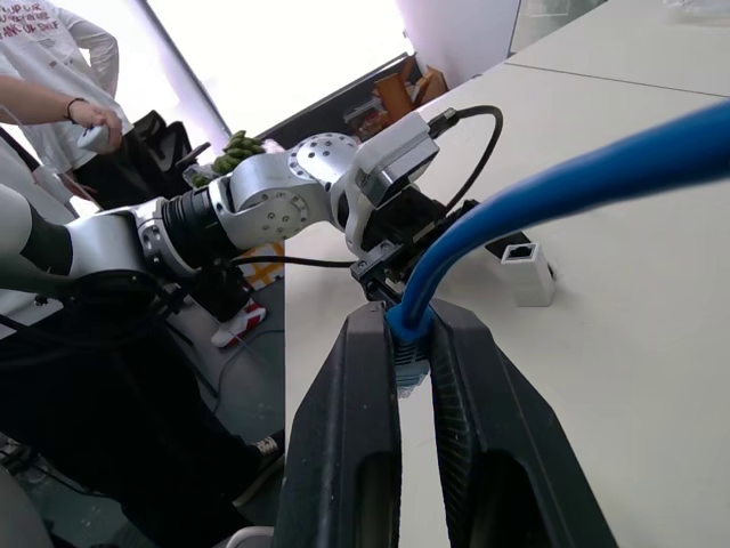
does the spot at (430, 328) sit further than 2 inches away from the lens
yes
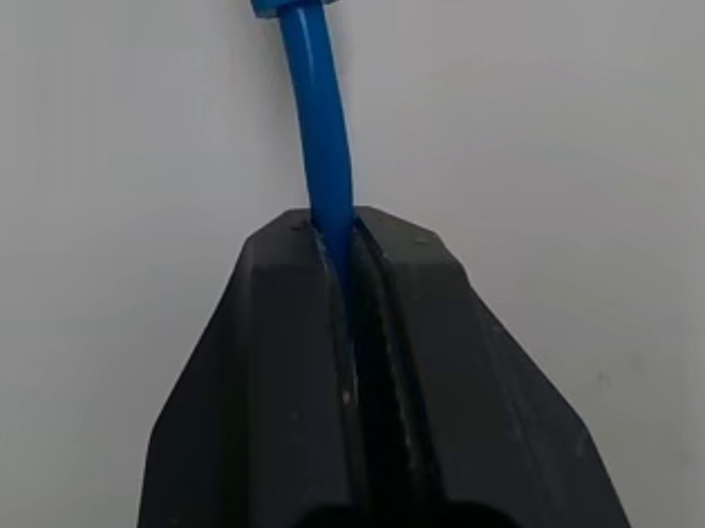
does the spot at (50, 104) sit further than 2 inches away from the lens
yes
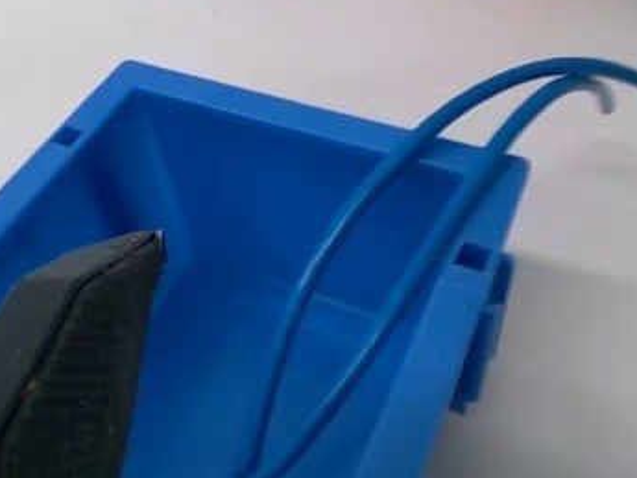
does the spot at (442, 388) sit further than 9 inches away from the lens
no
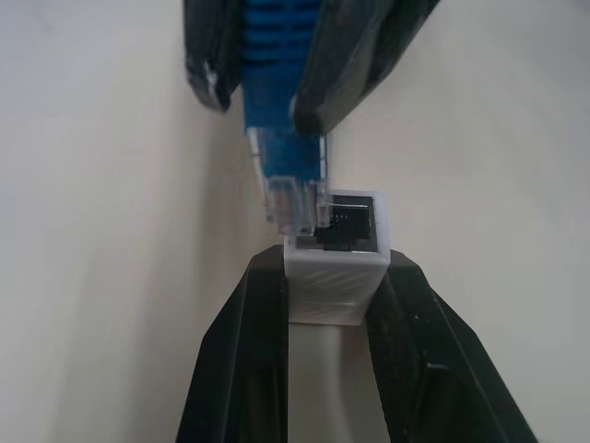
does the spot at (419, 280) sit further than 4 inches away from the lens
no
